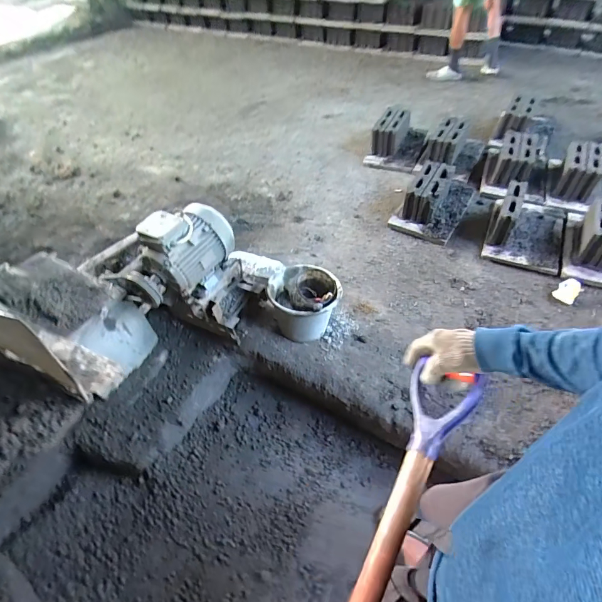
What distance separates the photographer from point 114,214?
6.036 feet

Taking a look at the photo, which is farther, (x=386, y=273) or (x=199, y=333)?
(x=386, y=273)

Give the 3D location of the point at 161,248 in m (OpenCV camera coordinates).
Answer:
(-0.427, -0.160, 1.082)

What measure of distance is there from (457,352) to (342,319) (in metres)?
0.83

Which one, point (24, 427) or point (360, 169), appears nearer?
point (24, 427)

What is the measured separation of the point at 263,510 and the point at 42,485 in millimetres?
689

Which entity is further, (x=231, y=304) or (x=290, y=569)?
(x=231, y=304)

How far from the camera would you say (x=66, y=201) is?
181.9cm

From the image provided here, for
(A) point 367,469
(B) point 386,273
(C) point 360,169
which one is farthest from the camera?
(C) point 360,169

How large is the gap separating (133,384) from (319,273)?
762 millimetres

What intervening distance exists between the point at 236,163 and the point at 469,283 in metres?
1.42

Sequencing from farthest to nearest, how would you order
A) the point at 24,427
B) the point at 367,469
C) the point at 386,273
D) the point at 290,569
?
the point at 386,273 → the point at 367,469 → the point at 290,569 → the point at 24,427

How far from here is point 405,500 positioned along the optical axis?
1.682 feet

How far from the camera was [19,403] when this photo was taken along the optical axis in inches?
21.48

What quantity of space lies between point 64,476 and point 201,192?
1376 millimetres

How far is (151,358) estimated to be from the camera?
128.3cm

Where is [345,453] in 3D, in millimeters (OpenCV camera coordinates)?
(156, 530, 1227)

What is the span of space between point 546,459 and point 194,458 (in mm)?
1205

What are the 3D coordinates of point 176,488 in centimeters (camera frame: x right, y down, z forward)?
(-41.2, 62.1, 116.8)

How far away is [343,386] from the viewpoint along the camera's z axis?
117.4 cm

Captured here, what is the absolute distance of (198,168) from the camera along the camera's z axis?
1944 millimetres

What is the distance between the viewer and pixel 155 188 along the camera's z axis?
185.3 cm

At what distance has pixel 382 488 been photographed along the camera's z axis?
3.753ft
